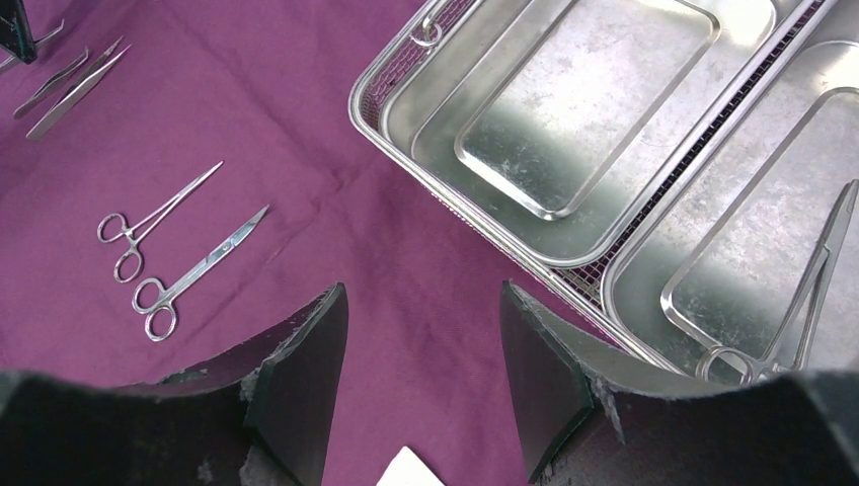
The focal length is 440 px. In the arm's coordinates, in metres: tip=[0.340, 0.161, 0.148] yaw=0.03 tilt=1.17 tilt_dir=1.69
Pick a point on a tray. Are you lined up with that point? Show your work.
Tray: pixel (705, 272)
Spot straight below the gripper: (470, 326)
Gap right in the image ~ 0.137 m
Gap up in the image ~ 0.027 m
Image right, in the arm's axes = (cos(yaw), sin(yaw)) = (cos(0.03), sin(0.03)) = (1.000, 0.030)
Image up, in the arm's axes = (-sin(yaw), cos(yaw)) = (-0.030, 1.000)
Move = gap right * image right + gap up * image up = 0.137 * (1.000, 0.030) + 0.027 * (-0.030, 1.000) = (0.136, 0.031) m
Target = tip + move = (0.340, 0.161) + (0.136, 0.031) = (0.476, 0.192) m
Distance to move = sqrt(0.136**2 + 0.031**2) = 0.139 m
Lined up (within 0.02 m)? 0.139 >= 0.02, so no
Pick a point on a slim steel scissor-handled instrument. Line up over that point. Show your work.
Slim steel scissor-handled instrument: pixel (127, 232)
Spot straight below the gripper: (470, 326)
Gap right in the image ~ -0.283 m
Gap up in the image ~ 0.083 m
Image right, in the arm's axes = (cos(yaw), sin(yaw)) = (cos(0.03), sin(0.03)) = (1.000, 0.030)
Image up, in the arm's axes = (-sin(yaw), cos(yaw)) = (-0.030, 1.000)
Move = gap right * image right + gap up * image up = -0.283 * (1.000, 0.030) + 0.083 * (-0.030, 1.000) = (-0.285, 0.075) m
Target = tip + move = (0.340, 0.161) + (-0.285, 0.075) = (0.055, 0.236) m
Distance to move = sqrt((-0.285)**2 + 0.075**2) = 0.295 m
Lined up to begin with (within 0.02 m)? 0.295 >= 0.02, so no
